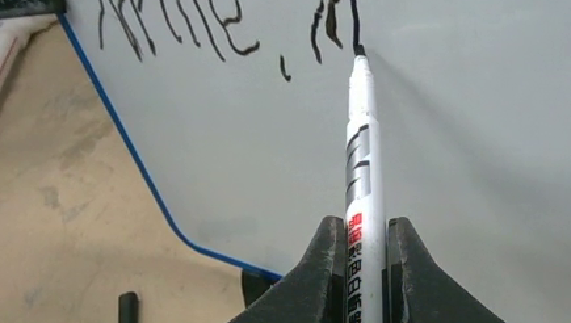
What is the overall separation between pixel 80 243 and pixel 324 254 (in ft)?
1.29

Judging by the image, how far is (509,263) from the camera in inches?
8.74

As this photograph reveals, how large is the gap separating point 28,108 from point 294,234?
0.44m

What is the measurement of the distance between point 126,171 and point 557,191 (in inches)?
14.79

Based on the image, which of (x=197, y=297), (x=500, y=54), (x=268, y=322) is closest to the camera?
(x=268, y=322)

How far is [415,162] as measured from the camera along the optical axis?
21.9 centimetres

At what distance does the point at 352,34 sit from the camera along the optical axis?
199 millimetres

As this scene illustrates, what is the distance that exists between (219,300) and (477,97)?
239 millimetres

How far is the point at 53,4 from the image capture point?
0.28 meters

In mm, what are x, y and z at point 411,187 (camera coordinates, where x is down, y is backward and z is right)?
(10, -228, 52)

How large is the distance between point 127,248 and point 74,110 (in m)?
0.20

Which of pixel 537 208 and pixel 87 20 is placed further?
pixel 87 20

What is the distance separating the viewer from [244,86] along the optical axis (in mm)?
248

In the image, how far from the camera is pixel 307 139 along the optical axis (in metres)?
0.25

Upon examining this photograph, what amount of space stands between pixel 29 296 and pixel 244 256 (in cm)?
21.1

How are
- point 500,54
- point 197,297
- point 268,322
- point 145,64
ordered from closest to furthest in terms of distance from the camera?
1. point 268,322
2. point 500,54
3. point 145,64
4. point 197,297

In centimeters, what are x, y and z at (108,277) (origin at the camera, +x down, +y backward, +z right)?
(8.3, -43.1, -12.5)

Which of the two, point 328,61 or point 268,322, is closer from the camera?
point 268,322

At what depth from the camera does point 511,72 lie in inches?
6.77

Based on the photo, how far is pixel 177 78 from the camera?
0.27 m

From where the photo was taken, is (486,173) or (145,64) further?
(145,64)

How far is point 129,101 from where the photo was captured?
0.999ft

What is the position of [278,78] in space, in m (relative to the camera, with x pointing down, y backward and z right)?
(-0.034, -0.233, -0.002)
